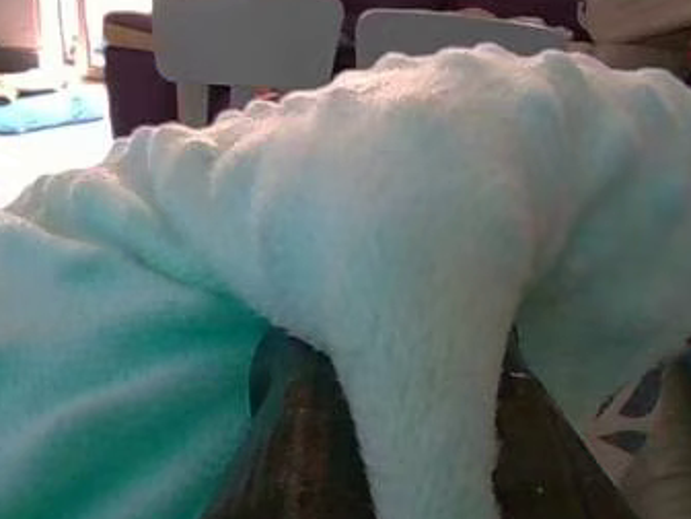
Q: Give me the depth of the spot at (23, 277). Answer in m. Reply in plain English.
A: Its depth is about 0.12 m.
Q: Find the distance between the spot at (23, 277) and the spot at (206, 349). Answer in m. Reply in plain English.
A: Best guess: 0.03 m.
Q: How much distance separates the camera from the spot at (206, 349)? Answer in m. Reply in plain English.
A: It's 0.10 m away.
Q: The spot at (533, 439) is how far from the camera? Answer in m. Reply in plain English.
A: Looks like 0.07 m.
